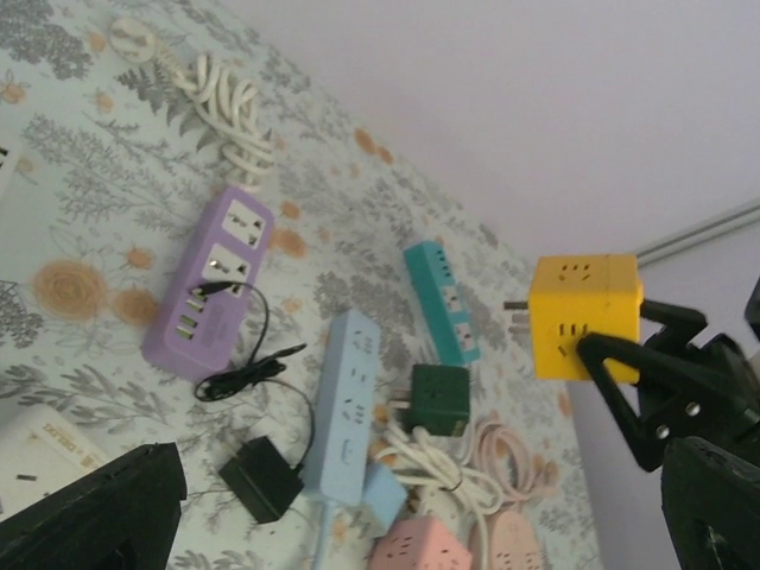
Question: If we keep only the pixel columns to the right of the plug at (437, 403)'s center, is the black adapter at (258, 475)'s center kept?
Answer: no

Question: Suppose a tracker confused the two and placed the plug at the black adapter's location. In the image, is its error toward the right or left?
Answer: left

